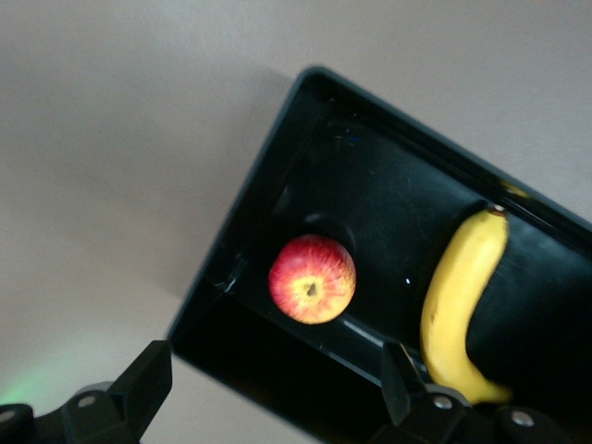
To center on the red-yellow apple, the arm must translate right.
Only counting the approach direction, the banana is forward of the fingertip plane by 0.12m.
The sideways correction needed to align the end effector with the banana is 0.15m right.
For pointing at the banana, the required shift in the wrist image is up.
